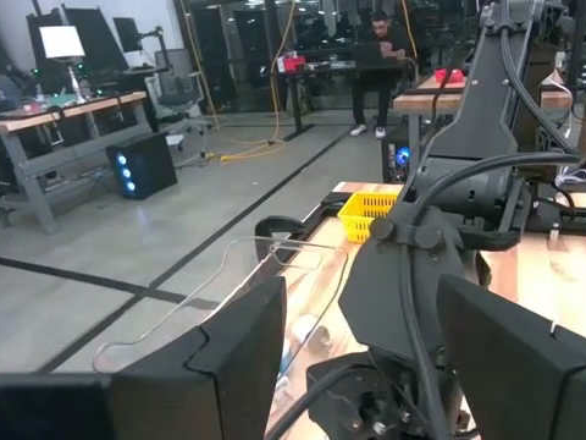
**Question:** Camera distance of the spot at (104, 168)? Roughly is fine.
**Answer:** 4.1 m

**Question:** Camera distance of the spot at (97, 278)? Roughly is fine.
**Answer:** 2.6 m

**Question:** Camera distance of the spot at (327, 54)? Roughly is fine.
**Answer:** 4.5 m

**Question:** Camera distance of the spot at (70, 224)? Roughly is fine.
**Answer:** 3.5 m

